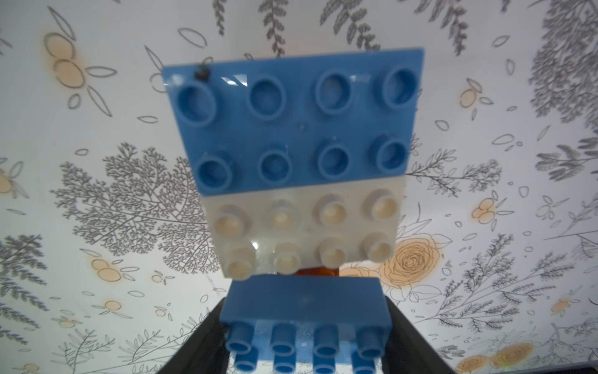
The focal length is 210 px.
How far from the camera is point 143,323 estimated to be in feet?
0.444

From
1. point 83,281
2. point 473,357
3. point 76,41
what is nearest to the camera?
point 76,41

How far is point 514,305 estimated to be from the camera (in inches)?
6.54

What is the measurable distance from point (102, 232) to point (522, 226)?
241mm

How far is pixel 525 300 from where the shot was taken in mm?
165

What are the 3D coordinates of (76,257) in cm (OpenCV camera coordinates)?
(-11.9, 3.4, 11.0)

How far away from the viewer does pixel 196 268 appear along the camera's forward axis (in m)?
0.121

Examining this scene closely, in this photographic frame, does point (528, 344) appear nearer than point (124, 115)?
No

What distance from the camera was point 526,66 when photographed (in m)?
0.091

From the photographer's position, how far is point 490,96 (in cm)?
9.5

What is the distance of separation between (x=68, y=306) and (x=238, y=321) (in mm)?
127

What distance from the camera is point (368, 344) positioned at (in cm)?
7.5

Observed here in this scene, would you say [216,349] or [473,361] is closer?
[216,349]

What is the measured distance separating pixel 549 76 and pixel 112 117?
0.190 meters

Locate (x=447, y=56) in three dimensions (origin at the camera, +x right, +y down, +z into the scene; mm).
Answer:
(60, -51, 87)

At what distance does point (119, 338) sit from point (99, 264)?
0.062 m

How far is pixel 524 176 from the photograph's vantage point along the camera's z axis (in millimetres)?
115

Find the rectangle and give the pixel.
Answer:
[304,223]
